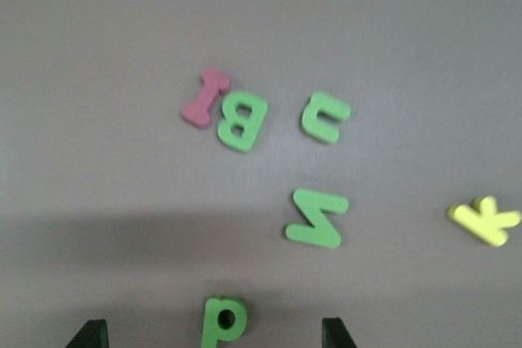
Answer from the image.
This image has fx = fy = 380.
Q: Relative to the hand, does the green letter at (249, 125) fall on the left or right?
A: Right.
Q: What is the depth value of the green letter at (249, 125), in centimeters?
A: About 21.6 centimeters.
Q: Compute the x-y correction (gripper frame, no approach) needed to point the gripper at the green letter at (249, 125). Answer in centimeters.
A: 1.6 centimeters to the right / 8.8 centimeters up.
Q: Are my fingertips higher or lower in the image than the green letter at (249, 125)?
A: Lower.
